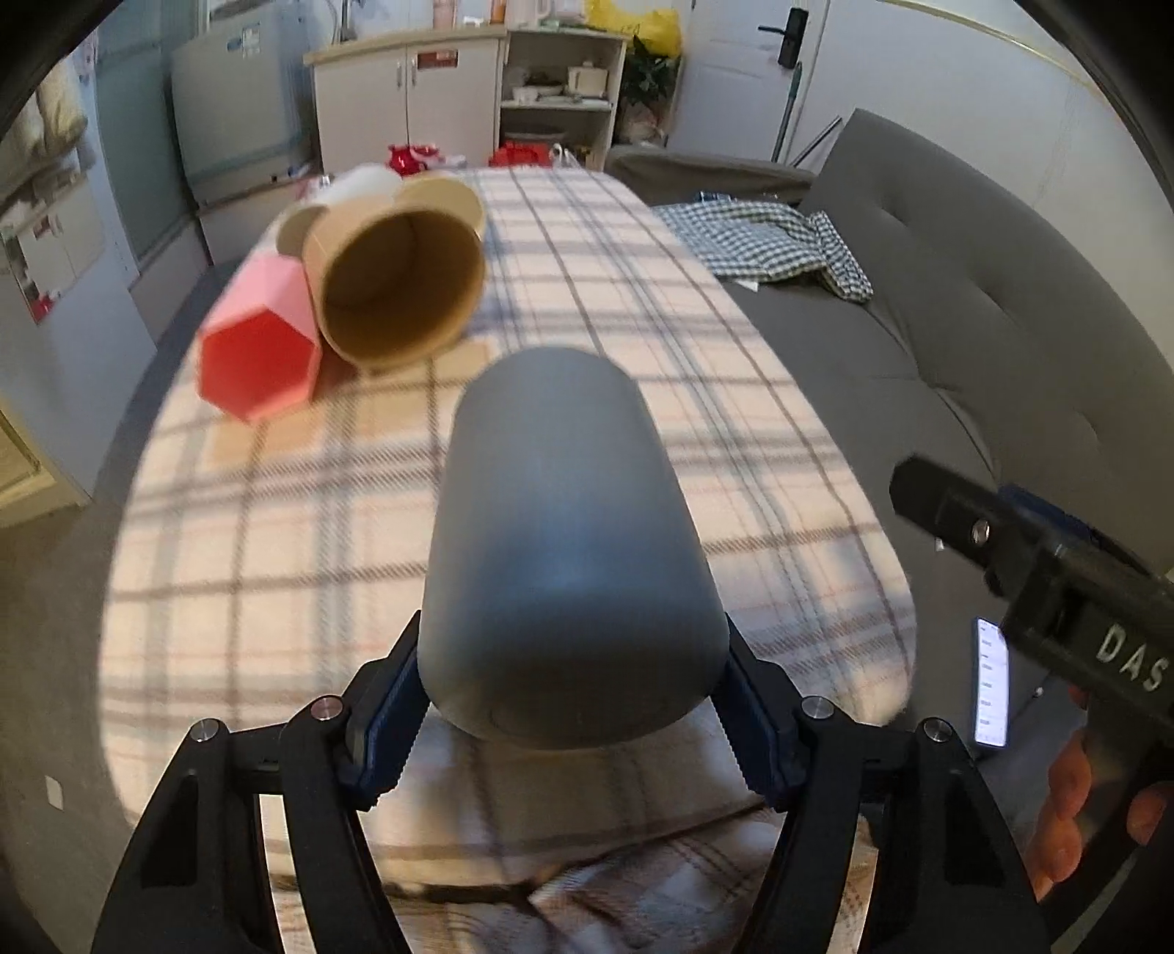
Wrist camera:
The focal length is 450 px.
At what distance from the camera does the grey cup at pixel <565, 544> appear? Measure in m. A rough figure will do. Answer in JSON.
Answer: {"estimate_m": 0.08}
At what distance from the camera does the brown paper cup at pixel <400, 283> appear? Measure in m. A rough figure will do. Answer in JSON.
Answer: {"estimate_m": 0.25}
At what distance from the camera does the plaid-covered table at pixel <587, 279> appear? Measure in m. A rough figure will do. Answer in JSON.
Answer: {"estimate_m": 0.29}
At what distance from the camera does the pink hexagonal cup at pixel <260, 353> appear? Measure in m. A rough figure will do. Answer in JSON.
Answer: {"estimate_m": 0.17}
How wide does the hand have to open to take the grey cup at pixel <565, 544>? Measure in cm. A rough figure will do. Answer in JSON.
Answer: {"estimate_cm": 6}
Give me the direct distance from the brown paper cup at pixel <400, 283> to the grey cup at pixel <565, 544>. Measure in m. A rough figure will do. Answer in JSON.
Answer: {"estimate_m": 0.25}
